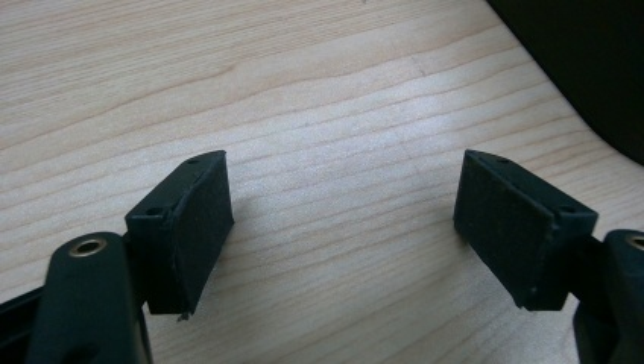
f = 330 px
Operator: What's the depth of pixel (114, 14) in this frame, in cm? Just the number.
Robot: 14.1
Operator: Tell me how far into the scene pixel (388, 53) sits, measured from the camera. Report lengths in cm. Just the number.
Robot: 13.2
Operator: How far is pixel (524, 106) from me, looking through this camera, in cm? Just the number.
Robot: 12.1
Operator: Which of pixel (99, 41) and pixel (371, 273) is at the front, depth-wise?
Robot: pixel (371, 273)
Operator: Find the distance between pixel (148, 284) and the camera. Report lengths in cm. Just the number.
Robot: 6.6
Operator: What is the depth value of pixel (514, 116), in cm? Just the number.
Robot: 12.0
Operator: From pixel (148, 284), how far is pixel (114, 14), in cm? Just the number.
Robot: 13.2
